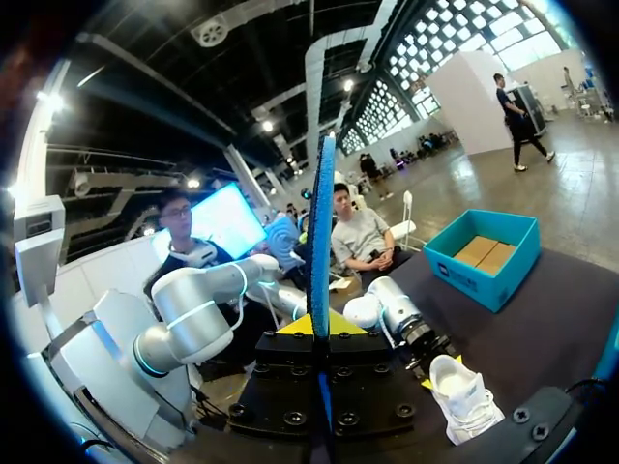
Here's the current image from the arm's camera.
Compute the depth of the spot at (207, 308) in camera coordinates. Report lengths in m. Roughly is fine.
Its depth is about 0.33 m.

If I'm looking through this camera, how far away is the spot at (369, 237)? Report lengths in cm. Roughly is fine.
165 cm from the camera.

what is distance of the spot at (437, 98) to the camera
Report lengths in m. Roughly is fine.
Maybe 4.24 m.

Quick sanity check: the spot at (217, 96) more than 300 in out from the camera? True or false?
false

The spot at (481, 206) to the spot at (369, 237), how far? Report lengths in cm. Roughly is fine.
My estimate is 223 cm.

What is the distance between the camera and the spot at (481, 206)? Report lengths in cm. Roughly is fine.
That's 241 cm.

